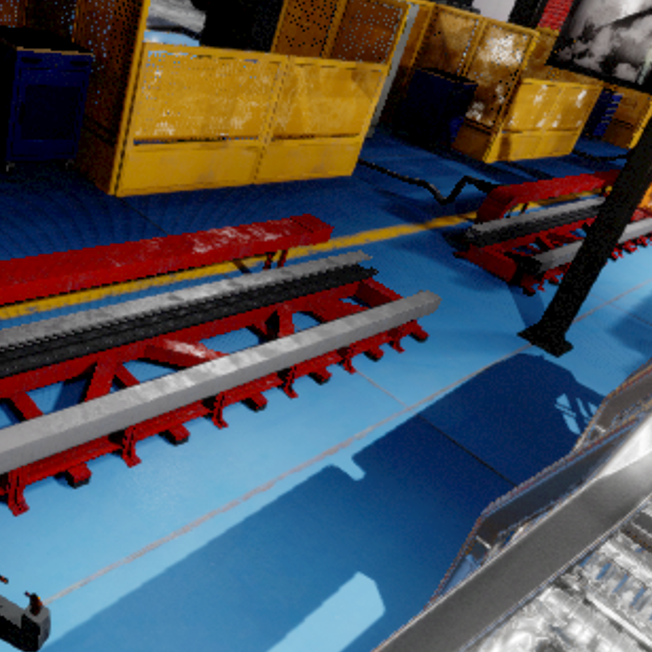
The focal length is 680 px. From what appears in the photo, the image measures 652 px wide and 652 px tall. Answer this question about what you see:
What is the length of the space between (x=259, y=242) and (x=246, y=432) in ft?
4.99

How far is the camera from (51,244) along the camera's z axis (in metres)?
5.11

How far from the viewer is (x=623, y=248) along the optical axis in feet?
31.8

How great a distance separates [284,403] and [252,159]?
4.08 metres

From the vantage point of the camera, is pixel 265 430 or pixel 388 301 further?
pixel 388 301

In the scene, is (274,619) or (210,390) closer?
(274,619)

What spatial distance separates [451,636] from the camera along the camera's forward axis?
4.44 feet

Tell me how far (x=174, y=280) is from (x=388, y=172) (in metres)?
5.44

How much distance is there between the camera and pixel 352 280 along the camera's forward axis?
5.66m

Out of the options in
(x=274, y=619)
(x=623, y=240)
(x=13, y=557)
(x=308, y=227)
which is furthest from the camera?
(x=623, y=240)

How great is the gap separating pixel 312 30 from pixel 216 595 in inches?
324

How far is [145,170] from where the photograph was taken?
645 centimetres

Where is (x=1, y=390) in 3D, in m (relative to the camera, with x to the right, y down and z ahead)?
(-1.72, 0.35, 3.38)

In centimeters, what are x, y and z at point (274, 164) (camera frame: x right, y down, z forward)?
(-65, -195, 800)

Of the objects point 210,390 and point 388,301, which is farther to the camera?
point 388,301

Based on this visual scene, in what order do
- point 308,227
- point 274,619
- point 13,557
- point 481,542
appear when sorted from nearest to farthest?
1. point 481,542
2. point 13,557
3. point 274,619
4. point 308,227

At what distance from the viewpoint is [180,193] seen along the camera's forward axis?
6.91 meters

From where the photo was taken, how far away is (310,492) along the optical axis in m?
3.80

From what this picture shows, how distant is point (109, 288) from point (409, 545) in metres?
2.67

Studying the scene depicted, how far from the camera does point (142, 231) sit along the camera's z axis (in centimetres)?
584

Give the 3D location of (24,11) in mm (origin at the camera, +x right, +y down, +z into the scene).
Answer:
(-3202, -3362, 6501)

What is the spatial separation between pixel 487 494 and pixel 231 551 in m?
1.74

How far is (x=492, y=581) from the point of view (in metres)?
1.40
